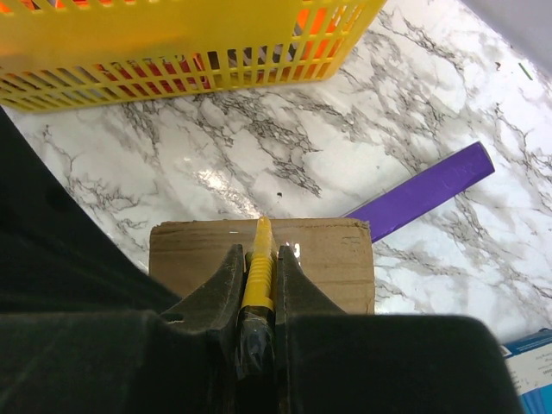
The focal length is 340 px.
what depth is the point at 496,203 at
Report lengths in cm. About 41.7 centimeters
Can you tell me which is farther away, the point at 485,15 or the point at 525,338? The point at 485,15
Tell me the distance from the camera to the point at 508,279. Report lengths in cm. About 40.6 centimeters
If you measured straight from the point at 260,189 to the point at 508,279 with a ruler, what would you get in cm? About 31.9 centimeters
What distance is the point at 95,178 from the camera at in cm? About 40.0 centimeters
